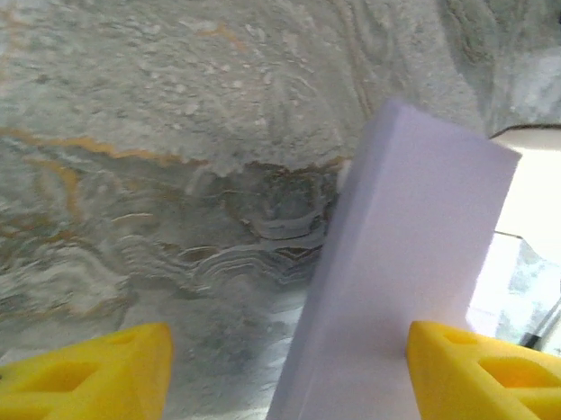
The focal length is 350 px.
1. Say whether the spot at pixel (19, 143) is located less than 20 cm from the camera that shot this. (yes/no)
yes
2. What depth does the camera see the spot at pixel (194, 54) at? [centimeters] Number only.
12.7
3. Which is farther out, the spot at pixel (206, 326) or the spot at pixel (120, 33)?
spot at pixel (206, 326)
